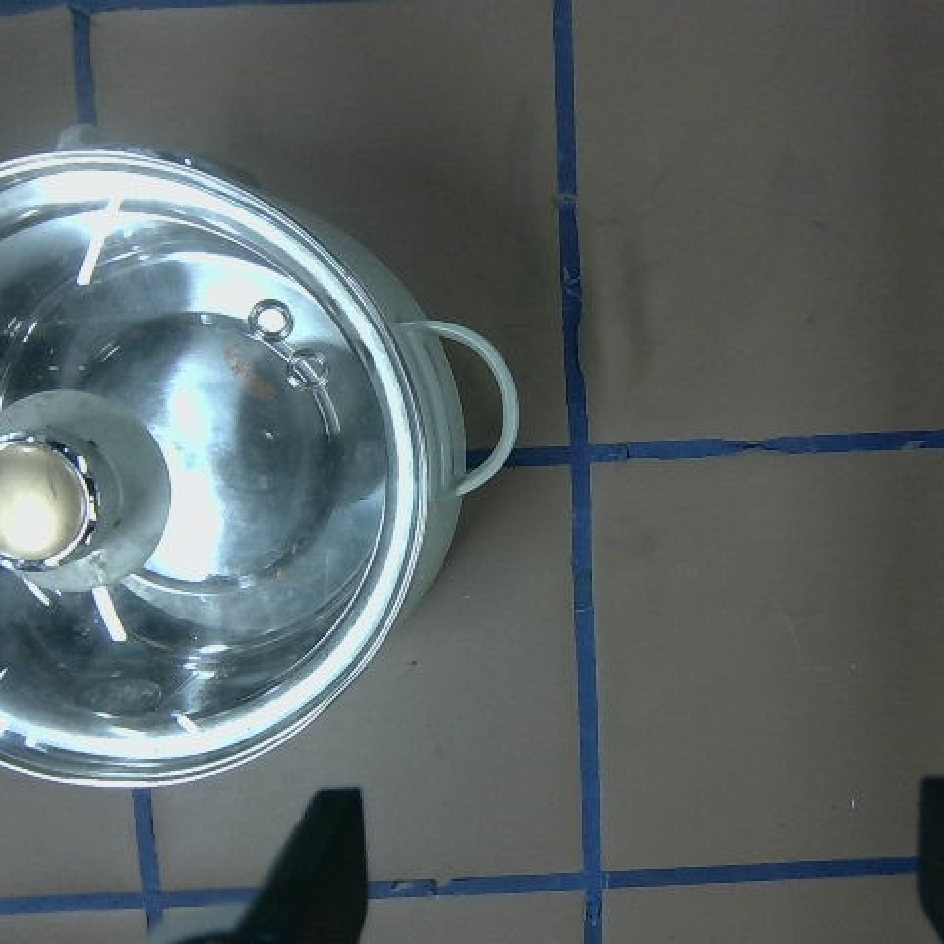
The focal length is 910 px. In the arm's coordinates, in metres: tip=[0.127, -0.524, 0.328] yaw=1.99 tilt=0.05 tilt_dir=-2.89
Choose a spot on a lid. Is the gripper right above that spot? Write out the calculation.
Lid: at (146, 290)
Where the gripper would land: (589, 553)
Error right in the image ≈ -0.195 m
Error up in the image ≈ 0.132 m
Image right, in the arm's axes = (cos(yaw), sin(yaw)) = (cos(1.99), sin(1.99)) = (-0.407, 0.913)
Image up, in the arm's axes = (-sin(yaw), cos(yaw)) = (-0.913, -0.407)
Move = error right * image right + error up * image up = -0.195 * (-0.407, 0.913) + 0.132 * (-0.913, -0.407) = (-0.041, -0.232) m
Target = tip + move = (0.127, -0.524) + (-0.041, -0.232) = (0.086, -0.756) m
Distance to move = sqrt((-0.041)^2 + (-0.232)^2) = 0.236 m
Lined up (within 0.02 m)? 0.236 >= 0.02, so no
